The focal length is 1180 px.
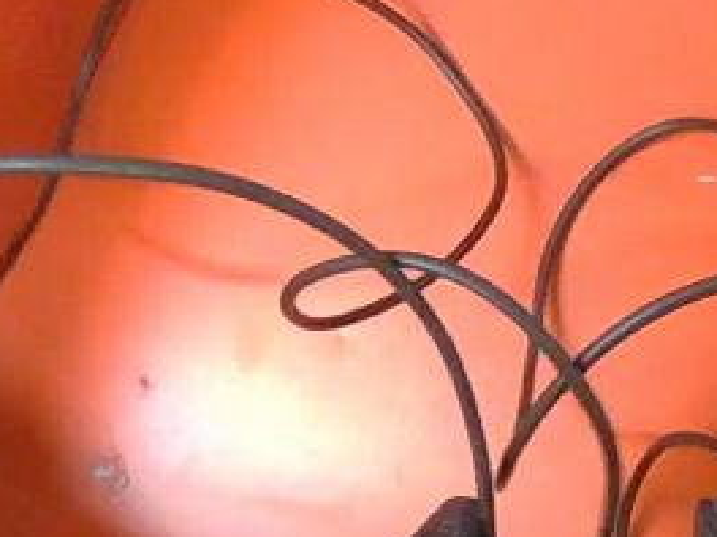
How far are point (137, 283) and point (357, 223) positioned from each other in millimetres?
40

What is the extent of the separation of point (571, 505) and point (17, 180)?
0.338 feet

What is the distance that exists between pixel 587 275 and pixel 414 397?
34 millimetres

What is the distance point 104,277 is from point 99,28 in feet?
0.131

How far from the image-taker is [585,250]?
180 mm

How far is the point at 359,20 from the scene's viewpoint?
0.640 feet

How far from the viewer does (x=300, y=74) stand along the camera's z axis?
0.650ft

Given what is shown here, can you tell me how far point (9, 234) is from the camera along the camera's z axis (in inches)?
8.34

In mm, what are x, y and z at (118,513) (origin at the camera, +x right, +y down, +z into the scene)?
(-40, 42, 207)

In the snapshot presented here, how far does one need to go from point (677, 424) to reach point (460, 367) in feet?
0.115

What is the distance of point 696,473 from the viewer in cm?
17.2

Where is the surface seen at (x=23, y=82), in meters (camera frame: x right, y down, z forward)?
(-0.049, -0.027, 0.196)

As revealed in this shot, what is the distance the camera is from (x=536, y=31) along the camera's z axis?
185mm

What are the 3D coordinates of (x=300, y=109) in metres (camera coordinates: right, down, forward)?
(-0.008, -0.025, 0.198)

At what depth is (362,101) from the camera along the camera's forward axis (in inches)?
7.65

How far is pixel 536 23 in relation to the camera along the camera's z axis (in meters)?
0.185

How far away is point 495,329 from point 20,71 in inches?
3.19

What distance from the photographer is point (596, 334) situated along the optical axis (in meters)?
0.179
